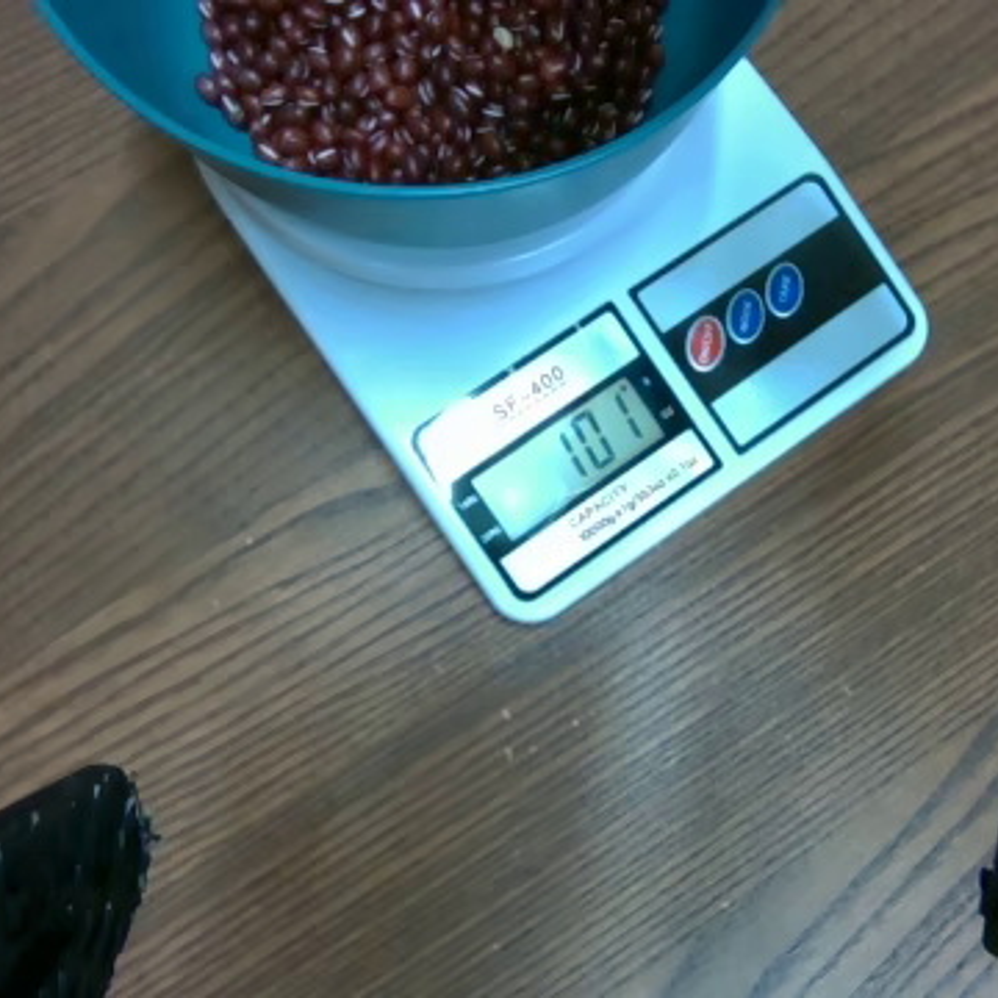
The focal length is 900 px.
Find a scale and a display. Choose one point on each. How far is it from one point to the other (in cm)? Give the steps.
Scale: pixel (591, 364), depth ≈ 24.9 cm
Display: pixel (561, 467), depth ≈ 24.6 cm
Difference in the image plane ≈ 3.0 cm
Depth difference = 24.9 − 24.6 = 0.3 cm
Distance = √(difference in the image plane² + depth difference²) = √(3.0² + 0.3²) = 3.0 cm
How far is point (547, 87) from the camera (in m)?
0.23
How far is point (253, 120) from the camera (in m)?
0.23
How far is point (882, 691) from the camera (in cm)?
26.1
